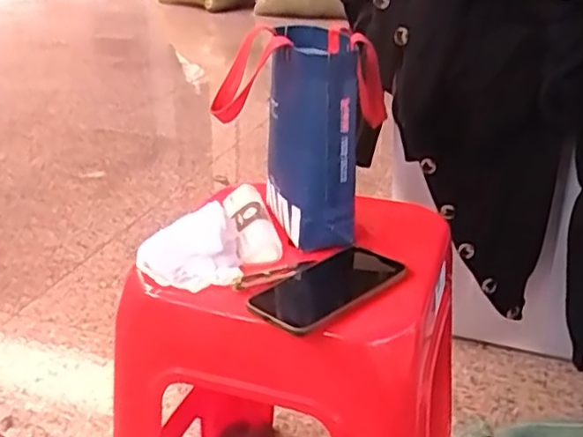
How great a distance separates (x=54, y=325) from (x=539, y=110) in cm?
101.5

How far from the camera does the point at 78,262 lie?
155.2 cm

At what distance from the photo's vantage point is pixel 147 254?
64.2 cm

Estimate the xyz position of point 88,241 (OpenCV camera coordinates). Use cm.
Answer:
(-51.0, 5.9, 164.0)

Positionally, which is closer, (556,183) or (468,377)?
(556,183)

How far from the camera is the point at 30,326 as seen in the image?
1342 millimetres

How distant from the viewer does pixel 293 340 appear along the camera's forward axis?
0.575 meters

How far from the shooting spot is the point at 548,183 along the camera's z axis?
1.063 m

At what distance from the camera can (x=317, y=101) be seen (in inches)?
24.03

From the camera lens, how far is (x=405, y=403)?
605 millimetres

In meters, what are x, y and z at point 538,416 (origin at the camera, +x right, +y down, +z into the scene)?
(0.424, 0.340, 1.103)

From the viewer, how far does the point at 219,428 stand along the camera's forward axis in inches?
42.49

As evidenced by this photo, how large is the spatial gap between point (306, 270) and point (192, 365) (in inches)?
5.87

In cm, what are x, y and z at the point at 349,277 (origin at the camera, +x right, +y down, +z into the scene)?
(6.0, 6.2, 66.8)

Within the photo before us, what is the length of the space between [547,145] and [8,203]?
4.718 ft

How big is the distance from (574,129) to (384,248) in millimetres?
453

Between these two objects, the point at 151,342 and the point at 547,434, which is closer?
the point at 151,342

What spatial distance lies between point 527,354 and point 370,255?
0.738 metres

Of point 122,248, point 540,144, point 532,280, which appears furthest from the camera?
point 122,248

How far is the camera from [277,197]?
2.293 feet

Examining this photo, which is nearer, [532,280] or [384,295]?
[384,295]

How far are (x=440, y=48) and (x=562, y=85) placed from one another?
7.00 inches

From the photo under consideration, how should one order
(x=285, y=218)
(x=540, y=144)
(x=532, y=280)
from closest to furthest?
(x=285, y=218), (x=540, y=144), (x=532, y=280)
